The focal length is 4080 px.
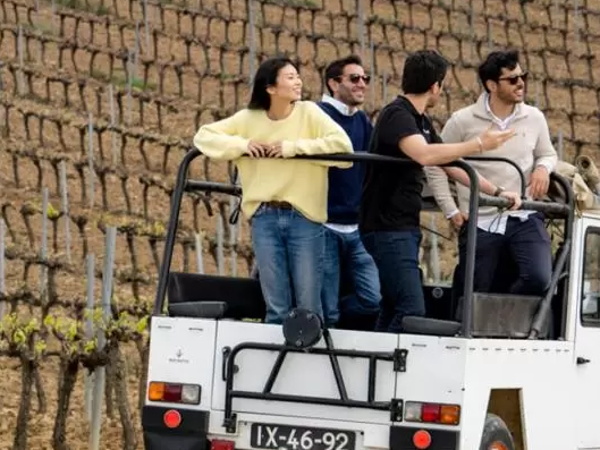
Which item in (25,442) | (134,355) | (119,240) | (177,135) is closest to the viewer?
(25,442)

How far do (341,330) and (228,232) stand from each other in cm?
3680

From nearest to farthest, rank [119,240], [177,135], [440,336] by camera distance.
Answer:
[440,336]
[119,240]
[177,135]

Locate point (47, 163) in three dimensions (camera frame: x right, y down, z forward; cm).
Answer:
(-400, -97, 6450)

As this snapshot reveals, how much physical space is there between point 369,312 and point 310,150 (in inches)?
44.6

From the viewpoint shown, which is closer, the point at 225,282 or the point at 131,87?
the point at 225,282

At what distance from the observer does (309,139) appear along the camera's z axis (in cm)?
1886

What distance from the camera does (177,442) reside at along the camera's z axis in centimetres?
1952

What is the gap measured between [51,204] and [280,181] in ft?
132

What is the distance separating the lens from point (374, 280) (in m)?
19.5

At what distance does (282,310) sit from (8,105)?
160 feet

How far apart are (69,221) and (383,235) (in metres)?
36.5

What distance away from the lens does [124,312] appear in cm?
3432

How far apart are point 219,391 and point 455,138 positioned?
74.1 inches

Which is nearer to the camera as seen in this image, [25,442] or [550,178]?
[550,178]

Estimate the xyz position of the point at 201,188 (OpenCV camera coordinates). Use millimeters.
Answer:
(-491, -181, 20323)

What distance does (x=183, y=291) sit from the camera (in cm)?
2052

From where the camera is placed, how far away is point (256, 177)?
19.2m

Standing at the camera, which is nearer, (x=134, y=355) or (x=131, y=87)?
(x=134, y=355)

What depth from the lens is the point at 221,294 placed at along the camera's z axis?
2062 cm

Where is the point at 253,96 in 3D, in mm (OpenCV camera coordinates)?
(-220, -606, 19297)

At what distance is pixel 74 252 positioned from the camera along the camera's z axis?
5417 cm

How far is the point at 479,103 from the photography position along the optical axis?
20.4m
